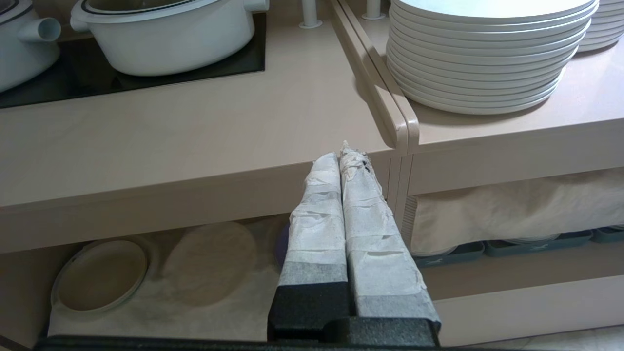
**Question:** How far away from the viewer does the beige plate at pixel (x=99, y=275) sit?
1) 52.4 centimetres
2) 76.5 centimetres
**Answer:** 2)

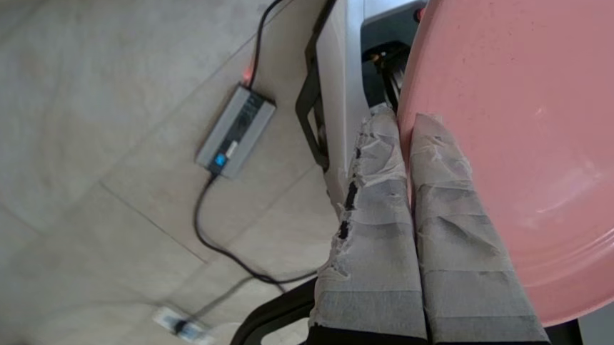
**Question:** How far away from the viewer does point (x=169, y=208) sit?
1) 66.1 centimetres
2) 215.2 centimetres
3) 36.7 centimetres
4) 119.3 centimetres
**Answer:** 4)

